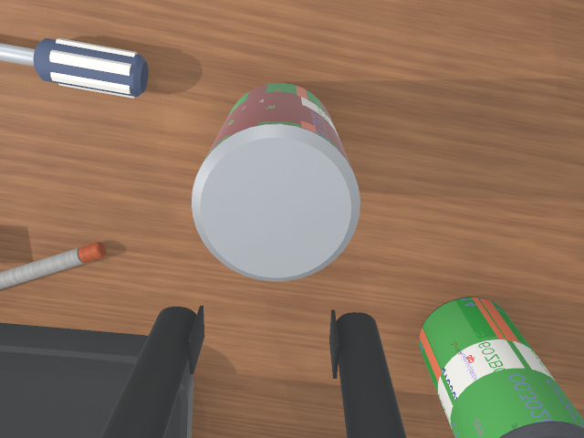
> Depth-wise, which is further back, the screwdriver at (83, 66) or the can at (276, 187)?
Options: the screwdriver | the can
the screwdriver
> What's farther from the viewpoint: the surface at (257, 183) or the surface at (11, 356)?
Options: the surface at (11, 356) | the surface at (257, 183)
the surface at (11, 356)
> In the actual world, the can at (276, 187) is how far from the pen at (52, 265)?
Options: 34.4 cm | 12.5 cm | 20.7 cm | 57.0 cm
20.7 cm
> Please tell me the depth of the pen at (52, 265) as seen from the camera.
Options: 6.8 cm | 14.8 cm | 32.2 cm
32.2 cm
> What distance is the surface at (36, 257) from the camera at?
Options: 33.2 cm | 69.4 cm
33.2 cm
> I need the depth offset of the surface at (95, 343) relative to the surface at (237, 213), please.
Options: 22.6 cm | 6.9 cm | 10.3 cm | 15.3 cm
15.3 cm
